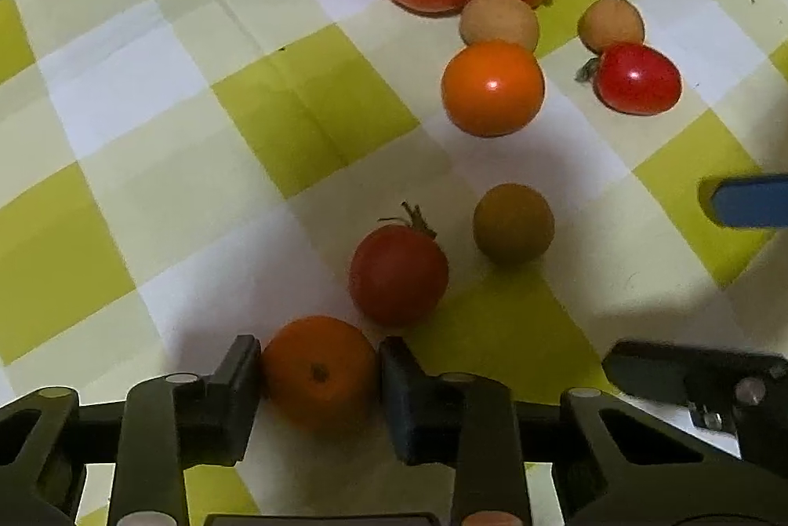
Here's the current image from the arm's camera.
Q: Down or up: in the picture, where is the brown round fruit located at (512, 224) compared with the small orange located at (318, 370)?
A: Up
Q: Does the red tomato located at (397, 264) need to move down or up in the image so that it reaches the small orange located at (318, 370)?
A: Down
Q: Answer right or left: where is the brown round fruit located at (512, 224) relative to the small orange located at (318, 370) in the photo?
A: Right
Q: For grasp planning: is the width of the red tomato located at (397, 264) less than 0.5 inches?
A: No
